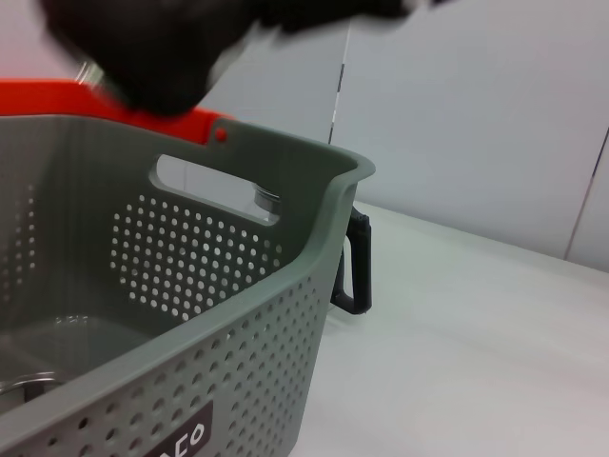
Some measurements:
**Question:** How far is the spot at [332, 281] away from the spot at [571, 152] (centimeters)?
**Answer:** 60.9 cm

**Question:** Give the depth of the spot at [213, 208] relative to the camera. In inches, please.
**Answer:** 16.0 in

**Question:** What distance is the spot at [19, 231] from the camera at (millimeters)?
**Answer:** 419 mm

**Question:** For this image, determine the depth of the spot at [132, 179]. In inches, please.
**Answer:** 16.9 in

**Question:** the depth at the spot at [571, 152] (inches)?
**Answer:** 31.6 in

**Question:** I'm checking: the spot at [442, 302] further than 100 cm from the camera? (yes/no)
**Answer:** no

